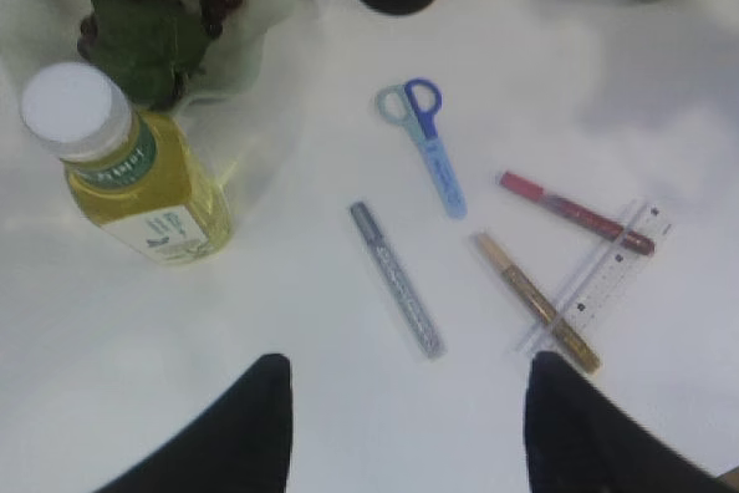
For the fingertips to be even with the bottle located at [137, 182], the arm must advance 19.6 cm.
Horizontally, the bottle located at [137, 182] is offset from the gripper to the left.
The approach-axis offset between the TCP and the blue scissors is 39.0 cm.
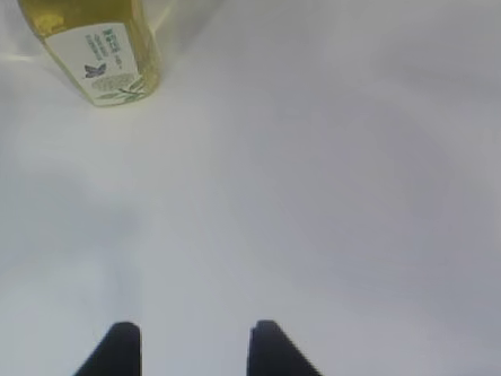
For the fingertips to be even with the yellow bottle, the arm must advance 20.0 cm.
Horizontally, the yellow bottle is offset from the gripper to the left.
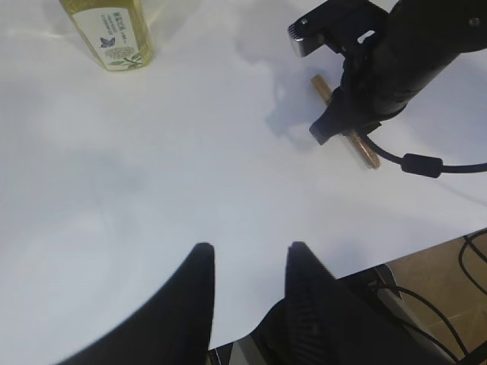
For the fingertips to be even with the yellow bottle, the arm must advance 25.0 cm.
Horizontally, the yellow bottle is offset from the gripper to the left.
